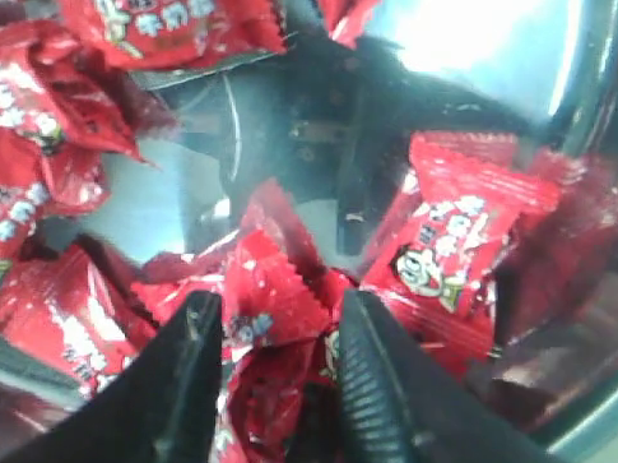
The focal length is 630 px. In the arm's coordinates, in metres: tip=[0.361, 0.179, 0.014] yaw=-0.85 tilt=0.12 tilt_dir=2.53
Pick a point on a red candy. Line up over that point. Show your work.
Red candy: pixel (195, 8)
Spot straight below the gripper: (287, 312)
Offset right in the image ≈ -0.018 m
Offset up in the image ≈ 0.058 m
Image right, in the arm's axes = (cos(yaw), sin(yaw)) = (cos(-0.85), sin(-0.85)) = (0.660, -0.751)
Image up, in the arm's axes = (-sin(yaw), cos(yaw)) = (0.751, 0.660)
Move = offset right * image right + offset up * image up = -0.018 * (0.660, -0.751) + 0.058 * (0.751, 0.660) = (0.032, 0.052) m
Goal = tip + move = (0.361, 0.179) + (0.032, 0.052) = (0.393, 0.231) m
Length of the move = sqrt(0.032^2 + 0.052^2) = 0.061 m
Lined up already (within 0.02 m)? 0.061 >= 0.02, so no
